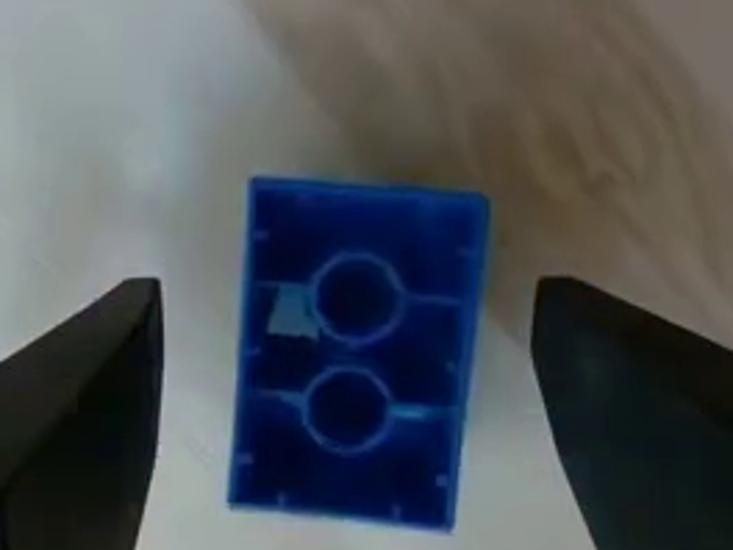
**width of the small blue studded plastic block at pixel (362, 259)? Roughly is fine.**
Something like 31 millimeters.

